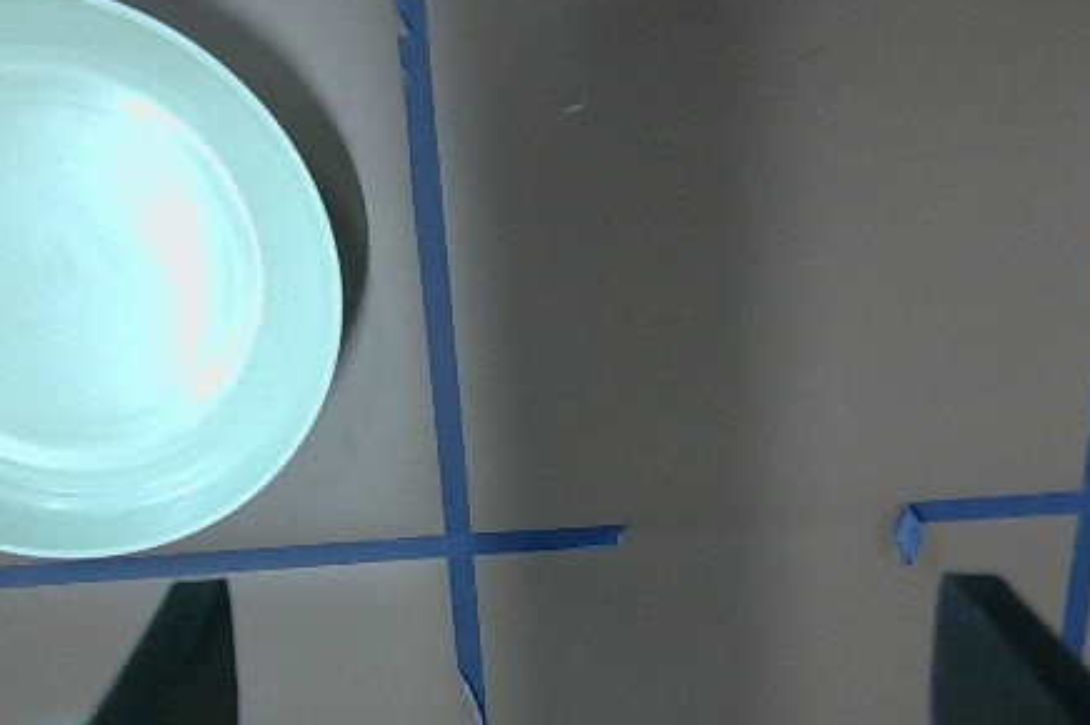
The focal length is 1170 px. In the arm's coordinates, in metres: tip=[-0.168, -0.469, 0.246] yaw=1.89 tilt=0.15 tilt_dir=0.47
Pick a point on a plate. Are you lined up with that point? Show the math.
Plate: at (33, 263)
Going straight down, the gripper lands at: (529, 184)
Error right in the picture ≈ -0.166 m
Error up in the picture ≈ -0.021 m
Picture right, in the arm's axes = (cos(yaw), sin(yaw)) = (cos(1.89), sin(1.89)) = (-0.314, 0.949)
Picture up, in the arm's axes = (-sin(yaw), cos(yaw)) = (-0.949, -0.314)
Move = error right · picture right + error up · picture up = -0.166 · (-0.314, 0.949) + (-0.021) · (-0.949, -0.314) = (0.072, -0.151) m
Target = tip + move = (-0.168, -0.469) + (0.072, -0.151) = (-0.096, -0.620) m
Distance to move = √(0.072² + (-0.151)²) = 0.167 m
Lined up (within 0.02 m)? 0.167 ≥ 0.02, so no
